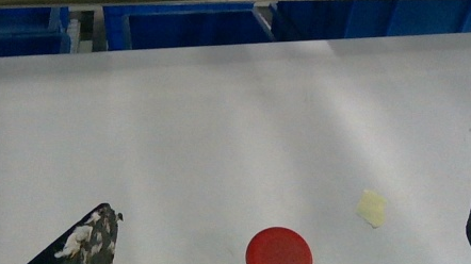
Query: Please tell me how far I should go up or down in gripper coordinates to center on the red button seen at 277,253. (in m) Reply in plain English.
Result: The up/down offset of the red button seen at 277,253 from the tool axis, in gripper coordinates, is 0.118 m down.
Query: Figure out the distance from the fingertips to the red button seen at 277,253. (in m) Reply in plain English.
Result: The red button seen at 277,253 sits 0.152 m from the gripper's fingertips.
